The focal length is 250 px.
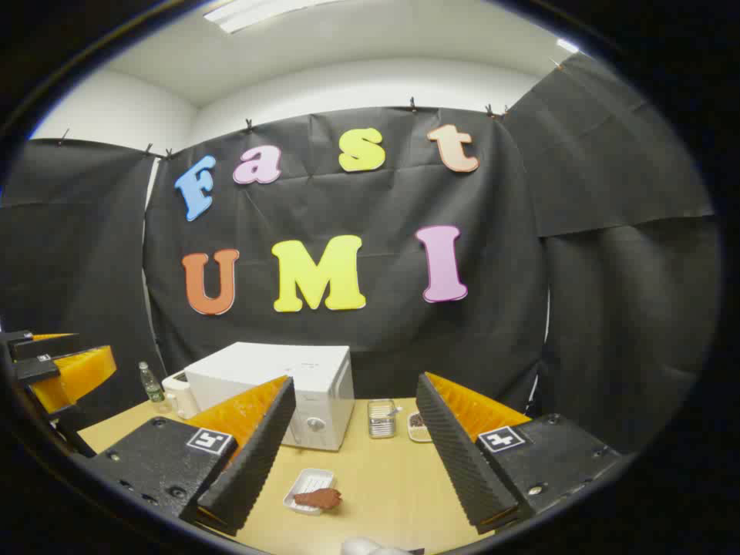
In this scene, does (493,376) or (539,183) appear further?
(493,376)

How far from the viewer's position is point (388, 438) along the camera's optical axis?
54.0cm

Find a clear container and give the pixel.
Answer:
(380,418)

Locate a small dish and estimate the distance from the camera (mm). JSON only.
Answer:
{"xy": [418, 431], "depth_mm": 547}

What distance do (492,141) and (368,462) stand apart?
1.348 metres

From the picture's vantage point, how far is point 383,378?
88.8 cm

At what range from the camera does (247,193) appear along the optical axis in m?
0.915

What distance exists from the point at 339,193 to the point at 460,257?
53.8cm

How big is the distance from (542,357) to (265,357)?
1076 mm

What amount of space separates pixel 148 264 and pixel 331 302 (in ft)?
3.346

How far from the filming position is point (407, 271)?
0.888 meters

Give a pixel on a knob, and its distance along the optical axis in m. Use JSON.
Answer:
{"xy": [315, 424], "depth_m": 0.452}

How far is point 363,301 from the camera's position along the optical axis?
90.8 centimetres

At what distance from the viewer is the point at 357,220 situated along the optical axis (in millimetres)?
919

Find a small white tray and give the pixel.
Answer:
[303,486]

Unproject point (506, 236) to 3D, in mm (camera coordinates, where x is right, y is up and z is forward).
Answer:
(534, 182, 841)

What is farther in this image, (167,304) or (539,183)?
(167,304)

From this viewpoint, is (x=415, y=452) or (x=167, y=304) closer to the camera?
(x=415, y=452)

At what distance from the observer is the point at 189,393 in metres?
0.500

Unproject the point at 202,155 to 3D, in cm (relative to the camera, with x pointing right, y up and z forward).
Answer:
(-83.8, 73.0, 89.6)

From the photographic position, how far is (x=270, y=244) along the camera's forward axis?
0.926 m
